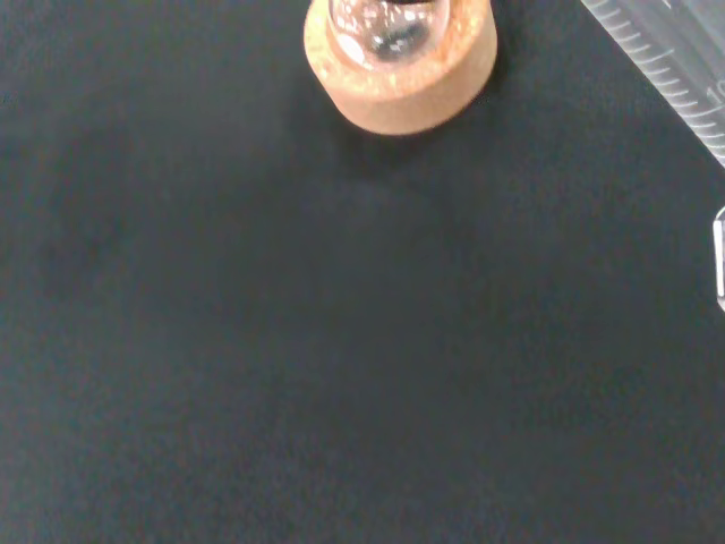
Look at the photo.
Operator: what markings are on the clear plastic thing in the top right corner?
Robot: it has a row of short, evenly spaced lines along its edge.
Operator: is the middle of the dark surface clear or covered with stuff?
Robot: it's clear, with nothing sitting on it.
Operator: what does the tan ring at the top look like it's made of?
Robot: cork
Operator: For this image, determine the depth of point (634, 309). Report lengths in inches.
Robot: 9.8 inches
